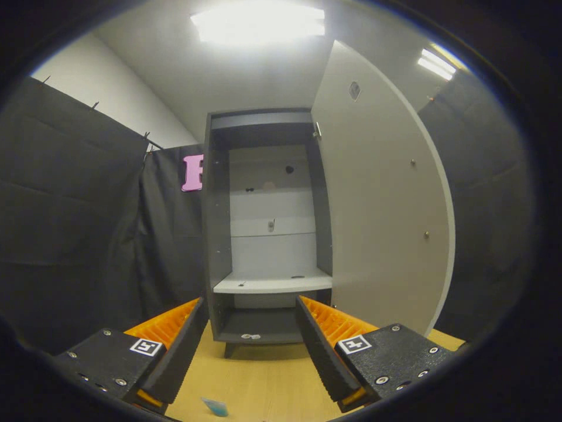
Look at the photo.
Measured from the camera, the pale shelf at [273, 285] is 0.511 m away.
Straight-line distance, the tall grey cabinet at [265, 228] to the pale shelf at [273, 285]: 0.307 m.
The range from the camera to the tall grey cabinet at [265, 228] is 0.770 m.
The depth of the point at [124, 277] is 0.736 m.
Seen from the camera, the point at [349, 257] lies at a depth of 0.414 m.
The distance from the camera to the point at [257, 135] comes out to 0.688 m.
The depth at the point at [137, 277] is 0.819 m.
